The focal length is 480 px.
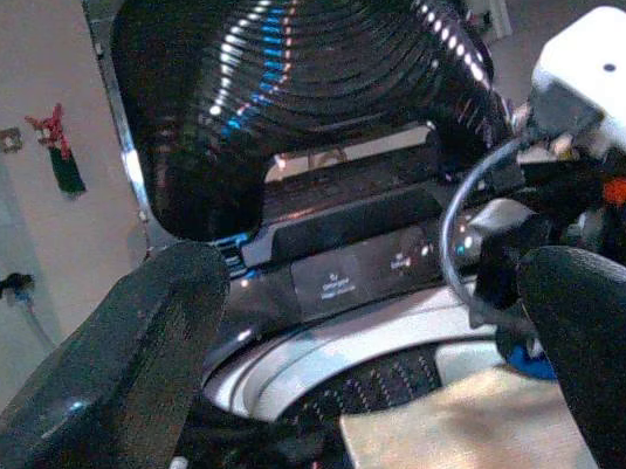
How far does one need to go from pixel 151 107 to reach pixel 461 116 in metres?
0.350

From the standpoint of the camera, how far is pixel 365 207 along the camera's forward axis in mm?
556

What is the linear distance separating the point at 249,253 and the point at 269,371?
0.137 metres

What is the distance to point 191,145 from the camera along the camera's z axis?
0.503 meters

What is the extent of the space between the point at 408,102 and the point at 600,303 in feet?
1.591

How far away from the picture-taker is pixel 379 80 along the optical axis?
0.514 m

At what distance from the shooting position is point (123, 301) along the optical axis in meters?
0.075

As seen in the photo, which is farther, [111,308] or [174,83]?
[174,83]

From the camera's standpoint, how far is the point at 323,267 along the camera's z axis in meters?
0.557

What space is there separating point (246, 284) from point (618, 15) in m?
0.436

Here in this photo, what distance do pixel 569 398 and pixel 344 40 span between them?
48.6 centimetres

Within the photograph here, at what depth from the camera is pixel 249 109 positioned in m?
0.495

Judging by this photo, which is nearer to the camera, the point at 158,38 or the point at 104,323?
the point at 104,323

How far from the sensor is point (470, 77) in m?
0.543

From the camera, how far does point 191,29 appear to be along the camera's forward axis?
1.636 ft

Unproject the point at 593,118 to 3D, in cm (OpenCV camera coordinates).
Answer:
(8.6, -3.5, 14.0)

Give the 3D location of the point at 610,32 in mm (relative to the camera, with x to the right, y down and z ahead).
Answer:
(95, -65, 144)

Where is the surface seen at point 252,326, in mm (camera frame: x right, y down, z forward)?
(-65, 101, 532)

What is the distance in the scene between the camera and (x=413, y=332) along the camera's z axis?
0.553 m

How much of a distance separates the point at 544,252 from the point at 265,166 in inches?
17.02

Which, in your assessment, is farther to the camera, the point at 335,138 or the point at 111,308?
the point at 335,138
